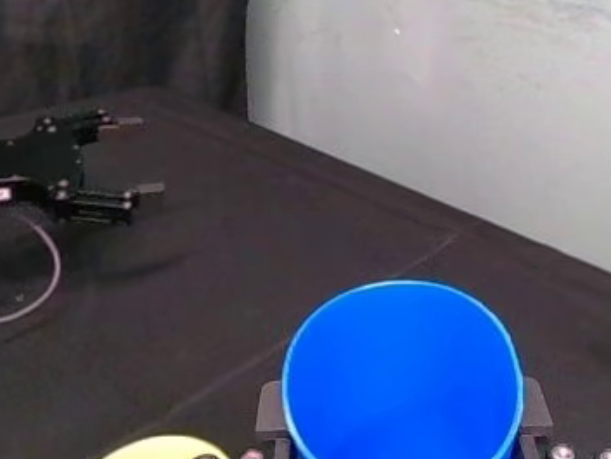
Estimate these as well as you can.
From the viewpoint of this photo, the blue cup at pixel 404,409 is 0.20 m away.
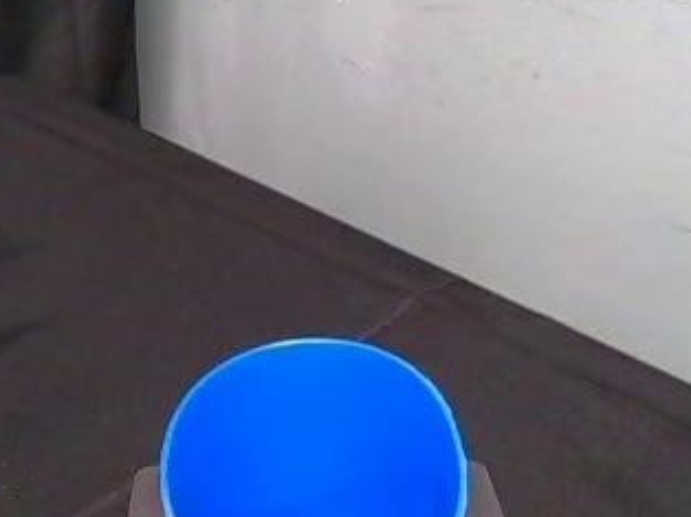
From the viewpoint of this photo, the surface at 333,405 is 0.19 m away.
